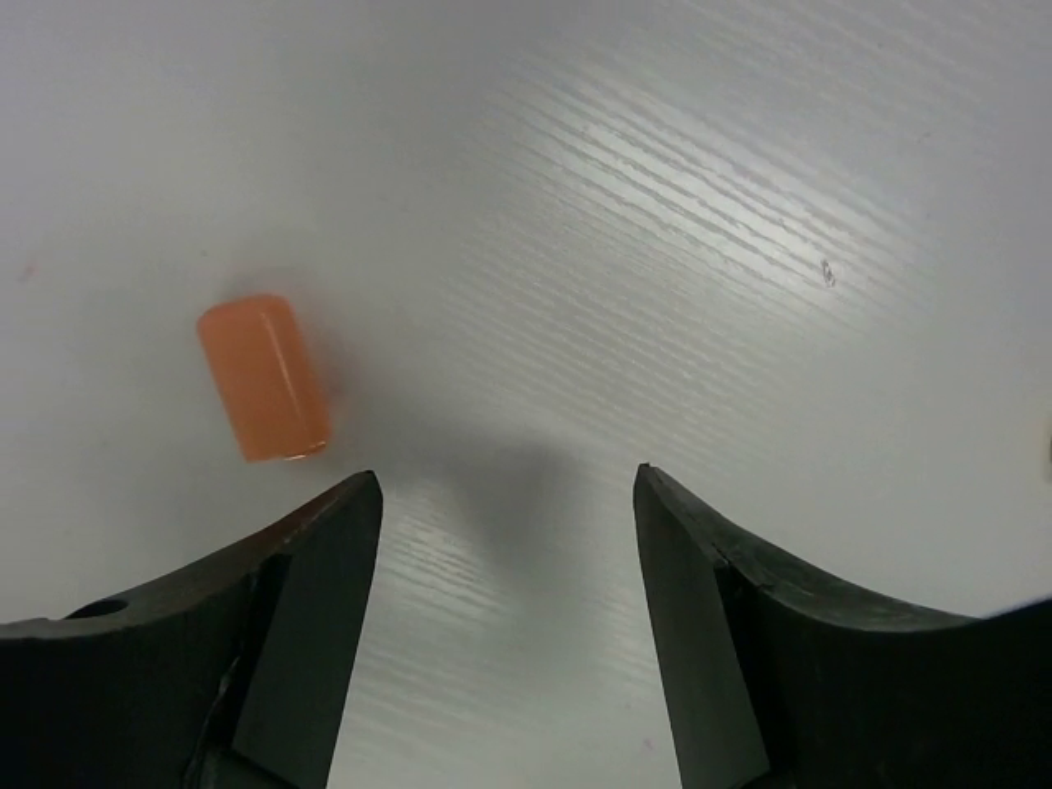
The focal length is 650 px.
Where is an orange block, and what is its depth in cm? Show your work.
Pixel: (250, 336)
Edges: (237, 301), (295, 457)
Apparent span = √((295 − 237)² + (457 − 301)²) = 166 px
Actual span ≈ 4.2 cm
Distance from the camera = focal length × actual span ÷ apparent span = 650 × 4.2 ÷ 166 = 16.4 cm
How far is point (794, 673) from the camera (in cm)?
6.2
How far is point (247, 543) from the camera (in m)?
0.101
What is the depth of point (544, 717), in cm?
20.0
